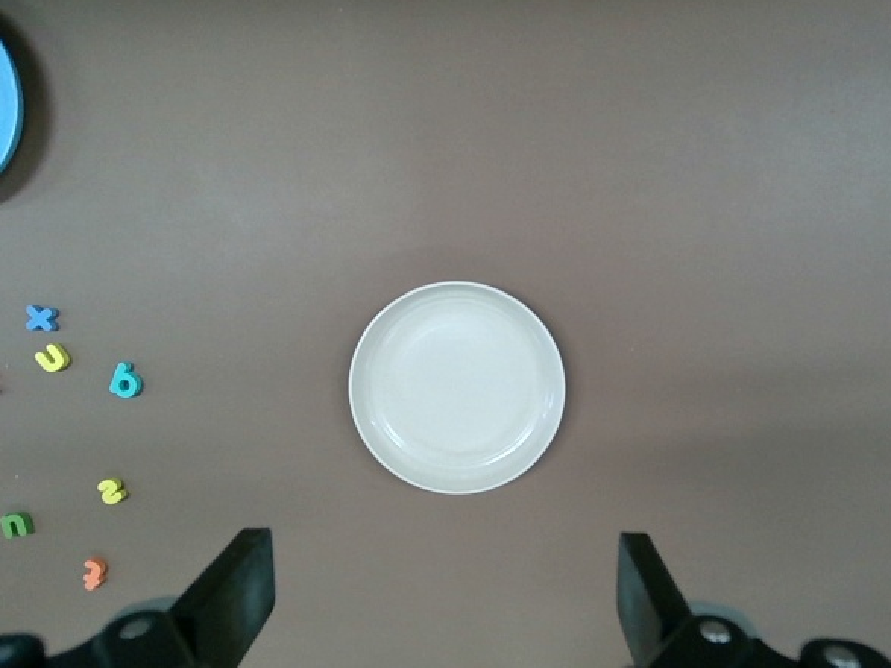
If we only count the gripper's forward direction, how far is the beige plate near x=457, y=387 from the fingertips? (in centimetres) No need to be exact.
39 centimeters
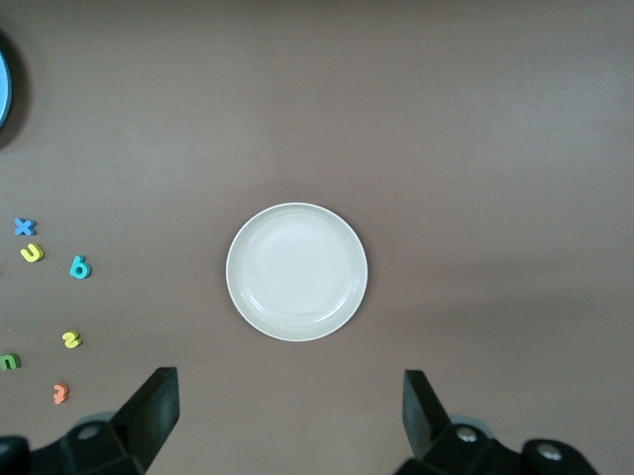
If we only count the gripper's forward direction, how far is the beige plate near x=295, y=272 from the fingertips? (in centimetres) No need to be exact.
39 centimeters
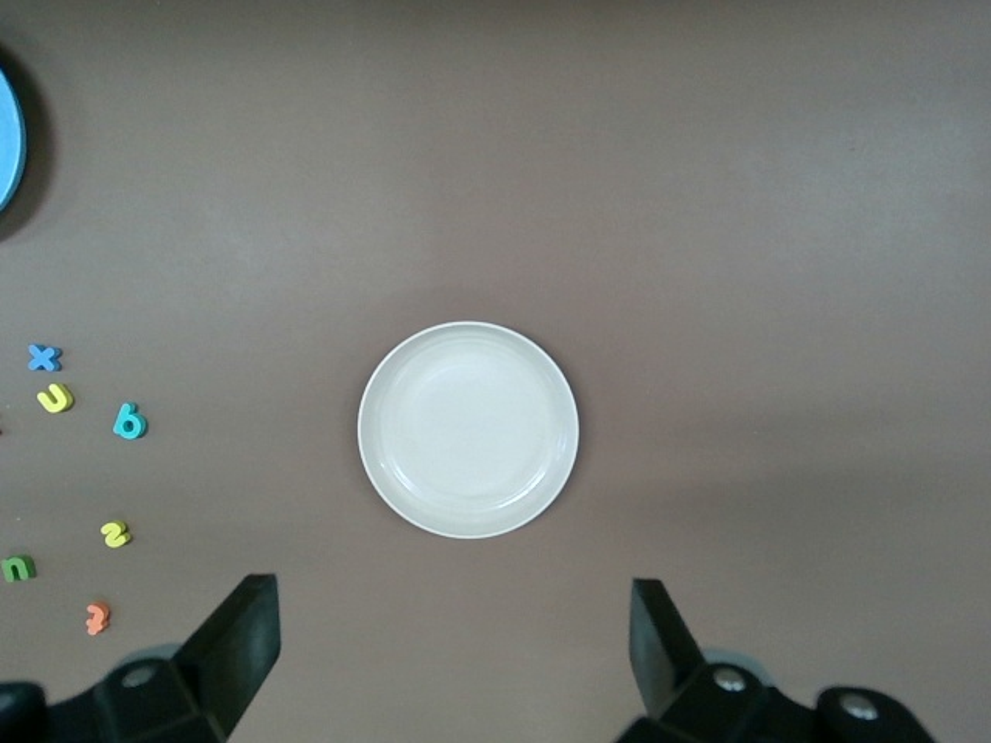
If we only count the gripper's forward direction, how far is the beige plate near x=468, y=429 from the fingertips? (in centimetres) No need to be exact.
39 centimeters
